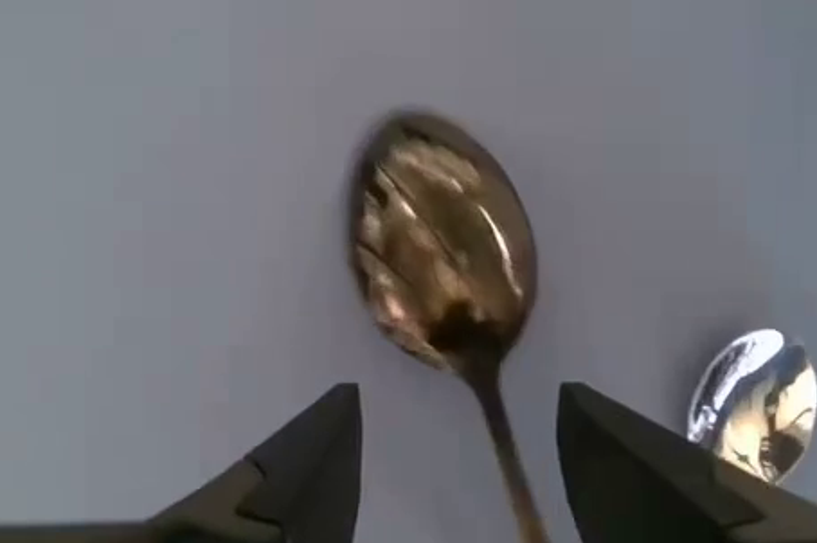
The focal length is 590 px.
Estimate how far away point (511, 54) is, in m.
0.154
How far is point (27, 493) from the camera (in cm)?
16.6
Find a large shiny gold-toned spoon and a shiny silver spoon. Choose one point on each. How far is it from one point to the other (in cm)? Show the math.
Large shiny gold-toned spoon: at (439, 236), depth ≈ 14.7 cm
Shiny silver spoon: at (754, 394), depth ≈ 14.9 cm
Gap in the image plane ≈ 9.0 cm
Depth gap = 14.9 − 14.7 = 0.2 cm
Total distance = √(gap in the image plane² + depth gap²) = √(9.0² + 0.2²) = 9.0 cm
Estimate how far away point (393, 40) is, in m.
0.156
